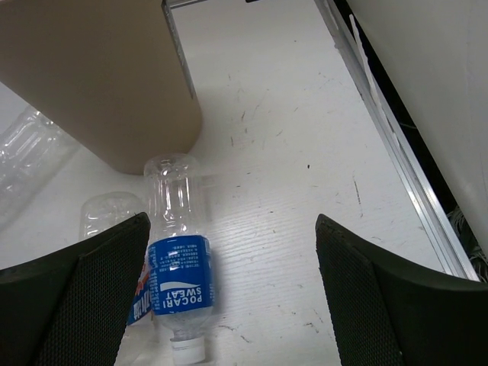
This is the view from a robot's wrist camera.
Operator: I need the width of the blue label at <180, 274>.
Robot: The blue label at <180, 274> measures 5.8 centimetres across.
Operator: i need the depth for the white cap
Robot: The image puts the white cap at a depth of 27.0 centimetres.
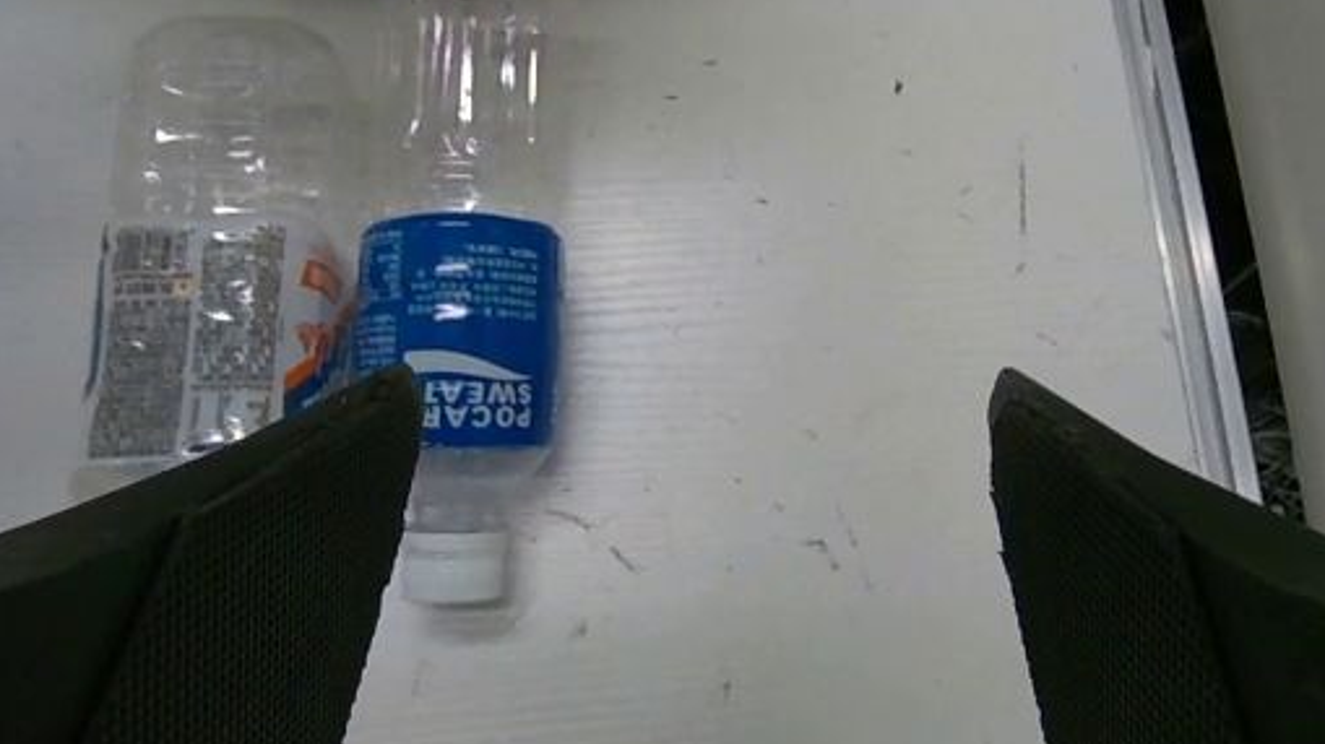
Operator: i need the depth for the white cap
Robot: The image puts the white cap at a depth of 30.0 centimetres.
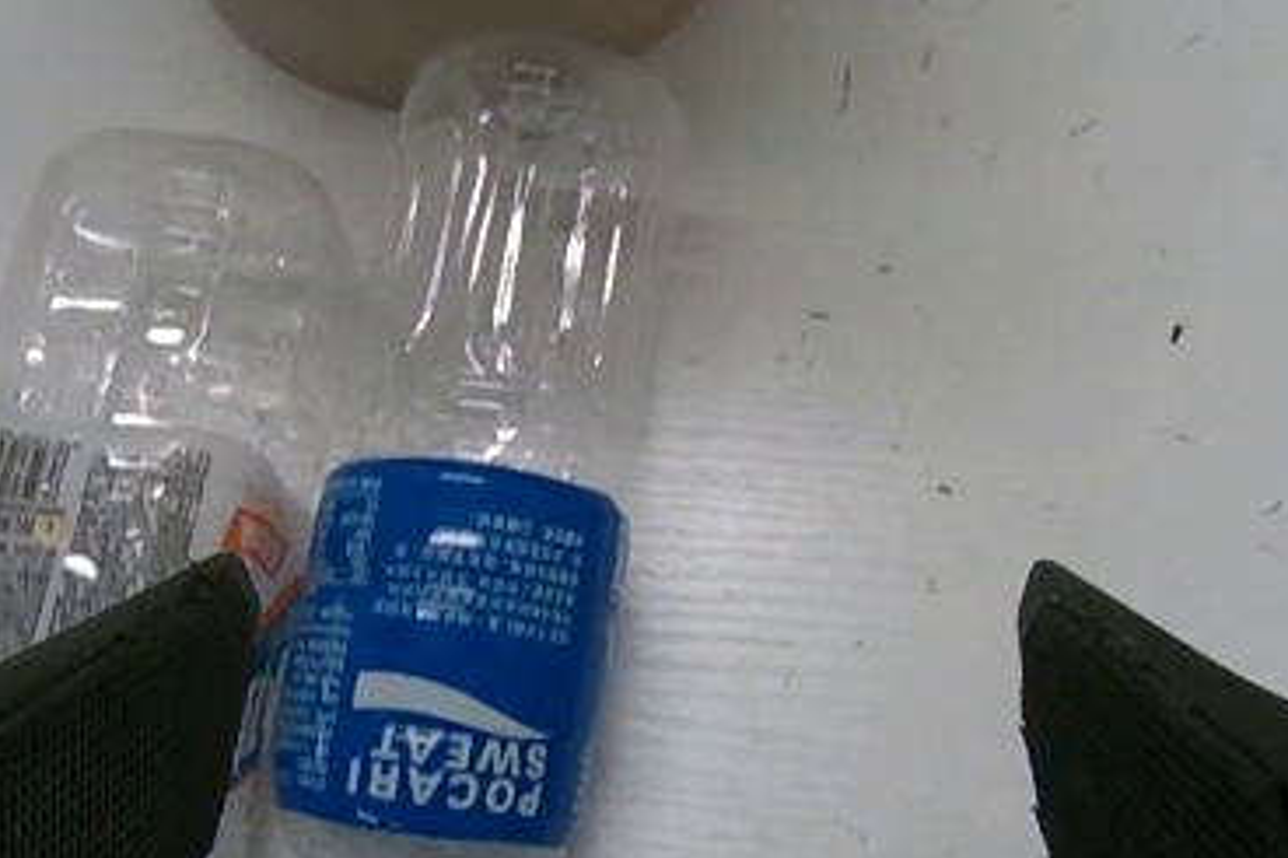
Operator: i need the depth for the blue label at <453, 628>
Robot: The image puts the blue label at <453, 628> at a depth of 25.2 centimetres.
